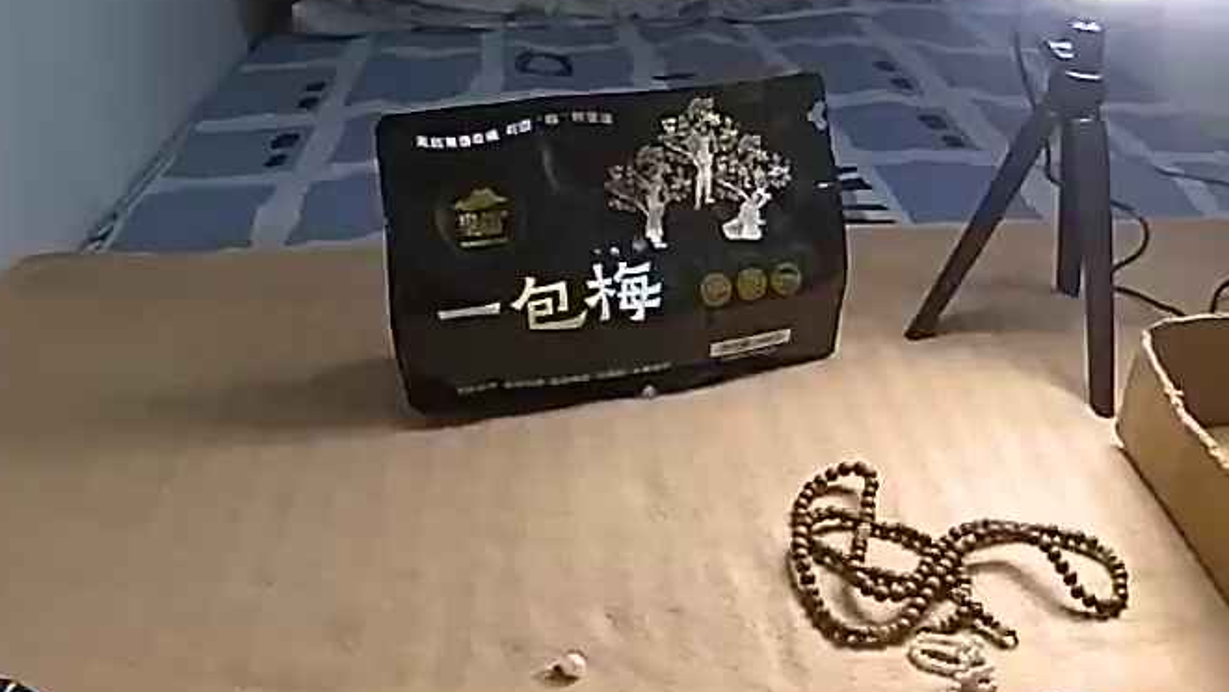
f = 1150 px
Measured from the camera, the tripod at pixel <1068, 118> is 21.4 inches away.
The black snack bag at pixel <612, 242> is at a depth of 22.2 inches.
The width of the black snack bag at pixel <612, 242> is 6.0 inches.
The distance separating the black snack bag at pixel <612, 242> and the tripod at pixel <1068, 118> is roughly 10.0 inches.
